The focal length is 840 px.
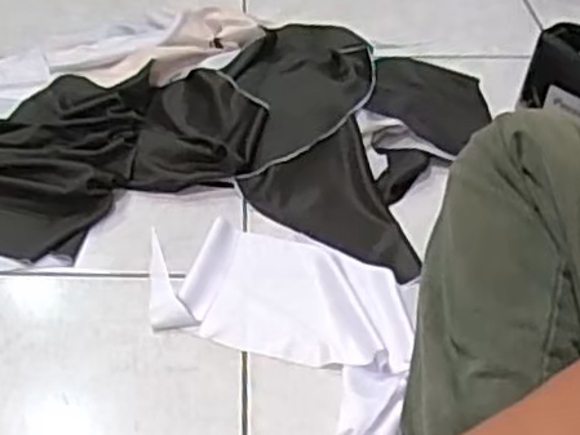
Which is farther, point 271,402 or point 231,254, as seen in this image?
point 231,254

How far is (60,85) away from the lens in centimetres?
98.8

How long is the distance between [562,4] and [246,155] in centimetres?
59.4

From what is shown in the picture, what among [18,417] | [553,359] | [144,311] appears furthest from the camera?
[144,311]

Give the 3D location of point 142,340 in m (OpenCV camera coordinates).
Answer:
(-0.126, 0.104, 0.712)

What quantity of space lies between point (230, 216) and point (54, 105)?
25.8 centimetres

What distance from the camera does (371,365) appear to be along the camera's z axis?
69.2 cm

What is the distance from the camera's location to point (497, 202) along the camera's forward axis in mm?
649

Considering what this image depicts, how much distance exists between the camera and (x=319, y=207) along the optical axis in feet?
2.742

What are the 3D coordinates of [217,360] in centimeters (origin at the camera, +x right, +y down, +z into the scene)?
(-6.1, 11.8, 70.3)

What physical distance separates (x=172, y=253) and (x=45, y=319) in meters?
0.136

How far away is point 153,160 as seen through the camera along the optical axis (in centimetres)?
85.9

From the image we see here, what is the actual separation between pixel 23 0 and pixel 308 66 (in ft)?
1.621

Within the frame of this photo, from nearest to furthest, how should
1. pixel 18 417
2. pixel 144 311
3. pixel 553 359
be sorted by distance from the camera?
pixel 553 359 < pixel 18 417 < pixel 144 311

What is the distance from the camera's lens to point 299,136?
862 millimetres

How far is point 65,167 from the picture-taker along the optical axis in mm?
843

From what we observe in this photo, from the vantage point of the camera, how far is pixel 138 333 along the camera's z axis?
71.7 centimetres

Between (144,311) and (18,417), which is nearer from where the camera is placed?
(18,417)

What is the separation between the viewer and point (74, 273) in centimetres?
76.8

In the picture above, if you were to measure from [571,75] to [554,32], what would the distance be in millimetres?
58

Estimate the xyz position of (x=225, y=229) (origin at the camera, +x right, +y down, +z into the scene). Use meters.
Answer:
(-0.063, 0.011, 0.812)

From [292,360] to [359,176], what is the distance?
237 millimetres
